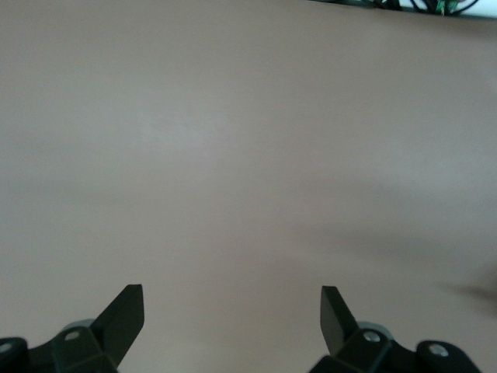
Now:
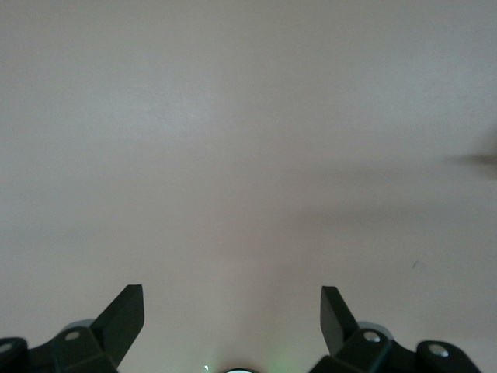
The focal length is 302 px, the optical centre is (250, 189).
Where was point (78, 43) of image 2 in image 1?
[88, 98]
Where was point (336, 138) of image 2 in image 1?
[330, 241]
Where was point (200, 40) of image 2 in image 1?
[209, 117]
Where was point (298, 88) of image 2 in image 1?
[300, 183]
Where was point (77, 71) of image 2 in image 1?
[81, 124]
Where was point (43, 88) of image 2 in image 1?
[44, 133]
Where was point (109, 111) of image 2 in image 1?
[105, 169]
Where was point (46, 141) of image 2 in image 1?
[36, 185]
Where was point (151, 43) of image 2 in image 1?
[159, 112]
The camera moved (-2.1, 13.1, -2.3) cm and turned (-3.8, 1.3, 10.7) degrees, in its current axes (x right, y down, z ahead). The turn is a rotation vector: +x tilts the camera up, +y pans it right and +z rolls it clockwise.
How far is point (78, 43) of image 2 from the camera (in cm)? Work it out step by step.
In image 1: (88, 98)
Lens distortion: small
Corrected for the turn = (88, 98) rotated by (3.8, -1.3, -10.7) degrees = (59, 108)
Parallax in y = 108 - 43 = 65 px
Pixels from centre = 108 - 189 = -81 px
Depth = (focal length * move down - pixels from centre * move ahead) / parallax = (302 * 13.1 - (-81) * (-2.3)) / 65 = (3956.2 - 186.3) / 65 = 3769.9 / 65 = 58.0 cm
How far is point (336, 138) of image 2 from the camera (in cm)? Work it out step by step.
In image 1: (330, 241)
Lens distortion: small
Corrected for the turn = (330, 241) rotated by (3.8, -1.3, -10.7) degrees = (328, 206)
Parallax in y = 206 - 138 = 68 px
Pixels from centre = 206 - 189 = 17 px
Depth = (focal length * move down - pixels from centre * move ahead) / parallax = (302 * 13.1 - 17 * (-2.3)) / 68 = (3956.2 - (-39.1)) / 68 = 3995.3 / 68 = 58.8 cm
